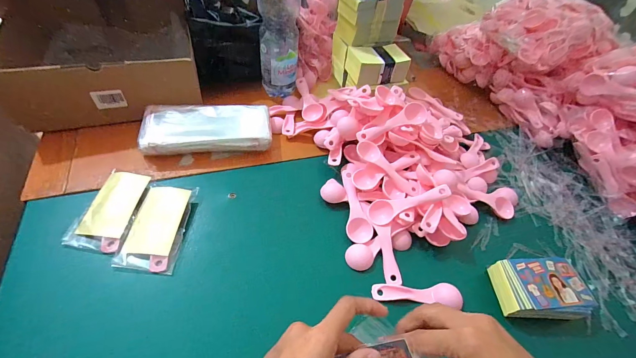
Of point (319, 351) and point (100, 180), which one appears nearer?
point (319, 351)

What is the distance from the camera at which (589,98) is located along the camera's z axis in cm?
49.9

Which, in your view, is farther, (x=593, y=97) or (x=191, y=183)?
(x=593, y=97)

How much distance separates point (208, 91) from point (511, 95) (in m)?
0.602

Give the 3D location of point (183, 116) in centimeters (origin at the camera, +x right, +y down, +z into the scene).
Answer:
(-20.8, -9.6, 44.7)

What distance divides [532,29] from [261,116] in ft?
1.665

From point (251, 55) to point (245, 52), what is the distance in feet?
0.038

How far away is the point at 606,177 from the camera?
485mm

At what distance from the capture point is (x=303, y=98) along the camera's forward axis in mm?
524

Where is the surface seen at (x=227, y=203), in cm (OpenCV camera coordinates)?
(-12.8, 3.4, 41.3)

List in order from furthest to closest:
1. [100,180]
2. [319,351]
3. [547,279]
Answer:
[100,180] → [547,279] → [319,351]

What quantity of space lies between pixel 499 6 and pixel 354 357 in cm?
68.2

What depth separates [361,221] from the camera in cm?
40.4

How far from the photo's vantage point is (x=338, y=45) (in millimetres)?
532

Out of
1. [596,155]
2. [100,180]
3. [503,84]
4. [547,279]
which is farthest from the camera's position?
[503,84]

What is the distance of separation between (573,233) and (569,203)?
0.052 meters

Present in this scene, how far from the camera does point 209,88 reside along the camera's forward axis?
52.8cm

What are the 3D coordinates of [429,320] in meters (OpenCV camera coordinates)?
(0.094, 0.119, 0.245)

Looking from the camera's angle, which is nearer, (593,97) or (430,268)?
(430,268)

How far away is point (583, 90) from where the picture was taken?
0.511 metres

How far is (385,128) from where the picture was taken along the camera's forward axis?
0.435 meters

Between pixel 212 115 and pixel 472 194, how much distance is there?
43.5 cm

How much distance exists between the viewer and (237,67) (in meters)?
0.532
